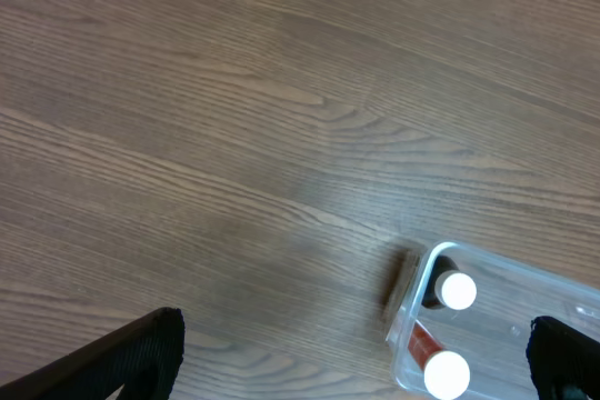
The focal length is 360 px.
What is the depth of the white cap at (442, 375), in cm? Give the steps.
Physical span ≈ 3.4 cm
Opposite edges: (423, 375), (469, 375)
Apparent span = 469 - 423 = 46 px
Distance = focal length · physical span / apparent span = 360 · 3.4 / 46 = 26.6 cm
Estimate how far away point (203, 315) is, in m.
0.38
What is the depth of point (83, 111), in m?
0.38
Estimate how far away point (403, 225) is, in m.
0.41
